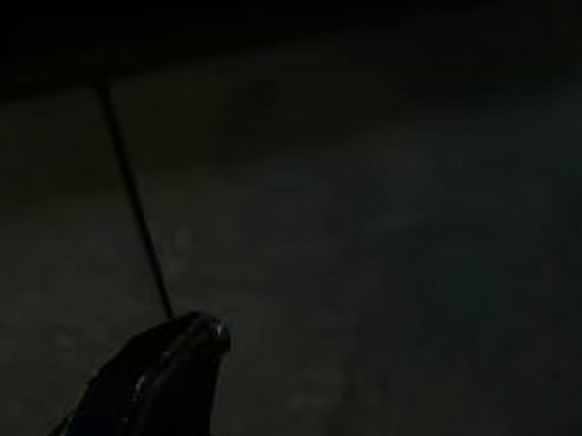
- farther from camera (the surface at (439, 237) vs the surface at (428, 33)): surface at (439, 237)
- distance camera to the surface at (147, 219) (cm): 32.3
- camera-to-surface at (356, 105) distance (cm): 31.7
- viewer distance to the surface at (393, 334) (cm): 39.1
